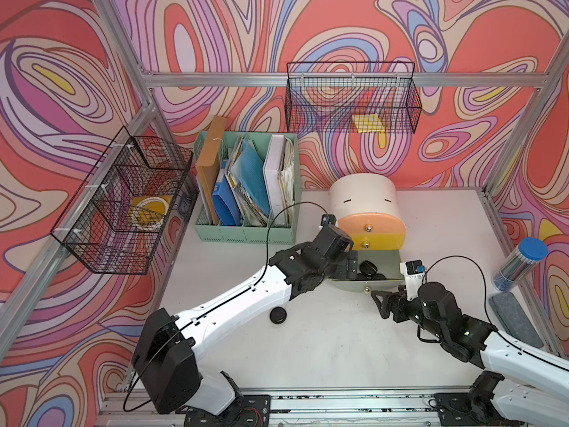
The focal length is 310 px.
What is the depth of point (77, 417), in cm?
68.9
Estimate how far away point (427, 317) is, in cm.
64.8
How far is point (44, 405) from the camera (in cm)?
60.8
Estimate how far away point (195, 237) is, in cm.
106.1
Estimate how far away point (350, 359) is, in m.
0.831
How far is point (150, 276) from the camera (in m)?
0.983
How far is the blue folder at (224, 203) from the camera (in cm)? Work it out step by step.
Real size ≈ 15.7 cm
Opposite edges: (216, 180), (232, 226)
Size in pixels = √((232 − 216)² + (226 − 180)²) = 49 px
Depth = focal length × real size / size in pixels = 310 × 15.7 / 49 = 99.3 cm
